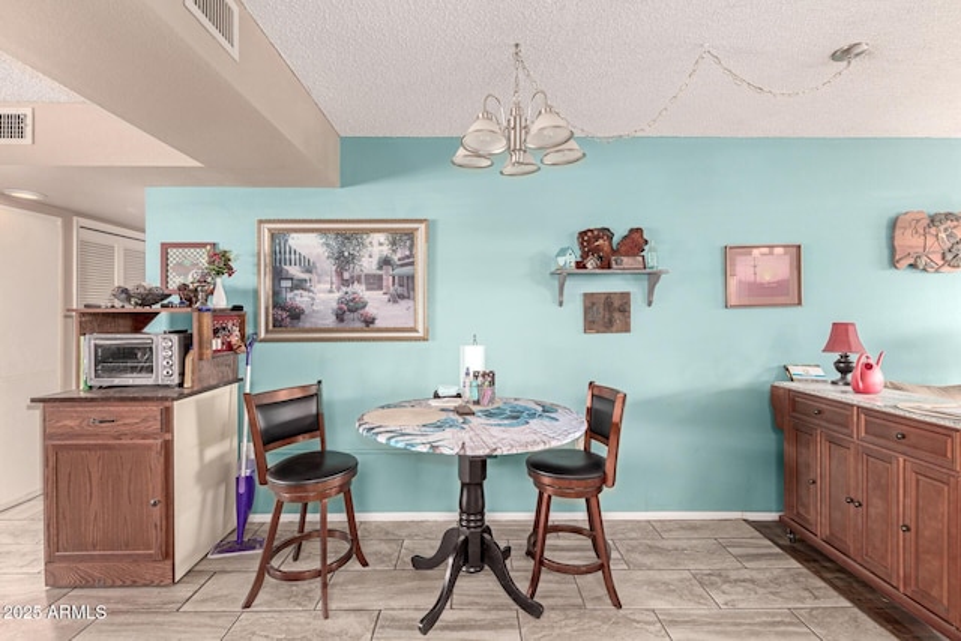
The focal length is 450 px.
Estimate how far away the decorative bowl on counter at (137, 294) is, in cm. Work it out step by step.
Opposite edges: (110, 294), (171, 294)
Physical size ≈ 34.7 cm
Size in pixels = 171 − 110 = 61 px
Depth = focal length × physical size / size in pixels = 450 × 34.7 / 61 = 256.0 cm
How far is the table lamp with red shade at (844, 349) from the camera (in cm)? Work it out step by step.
Opposite edges: (854, 322), (833, 382)
Physical size ≈ 37.4 cm
Size in pixels = √((854 − 833)² + (382 − 322)²) = 64 px
Depth = focal length × physical size / size in pixels = 450 × 37.4 / 64 = 263.0 cm
